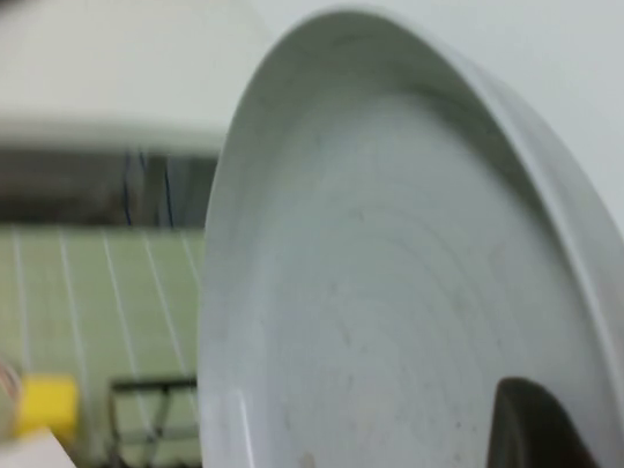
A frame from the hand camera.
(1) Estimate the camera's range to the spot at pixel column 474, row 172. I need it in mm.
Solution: 165
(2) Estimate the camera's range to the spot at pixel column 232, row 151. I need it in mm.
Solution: 255
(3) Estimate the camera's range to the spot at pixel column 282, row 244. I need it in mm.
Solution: 257
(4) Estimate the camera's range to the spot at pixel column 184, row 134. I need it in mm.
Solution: 801
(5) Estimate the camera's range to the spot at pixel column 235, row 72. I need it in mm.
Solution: 933
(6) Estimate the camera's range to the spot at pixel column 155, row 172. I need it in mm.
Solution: 1424
